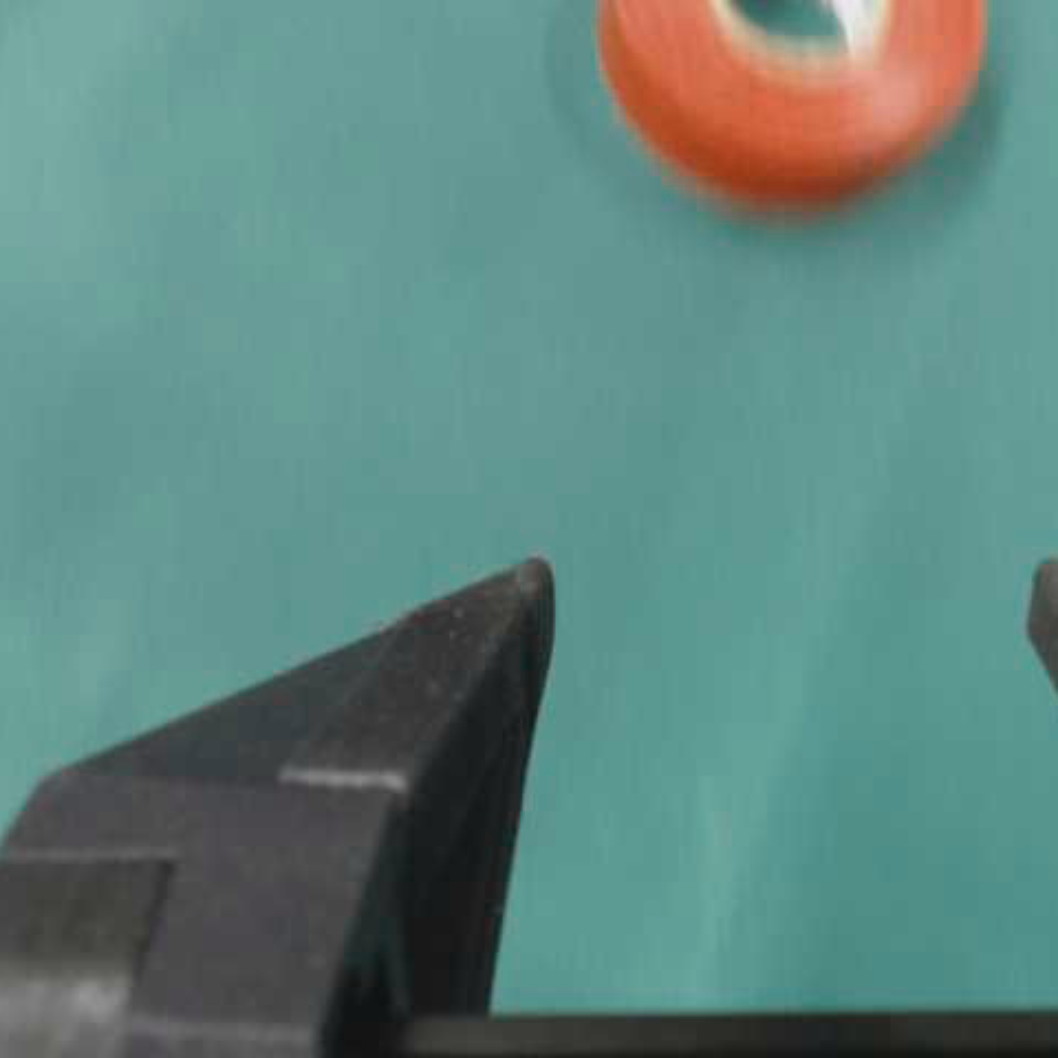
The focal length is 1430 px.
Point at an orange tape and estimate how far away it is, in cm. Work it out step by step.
Location: (790, 76)
Opposite edges: (620, 105), (964, 105)
Apparent size = 964 − 620 = 344 px
Real size ≈ 6.6 cm
Depth = focal length × real size / apparent size = 1430 × 6.6 / 344 = 27.4 cm
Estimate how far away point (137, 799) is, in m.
0.08
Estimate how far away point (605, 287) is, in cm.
27.5
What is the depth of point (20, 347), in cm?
25.6
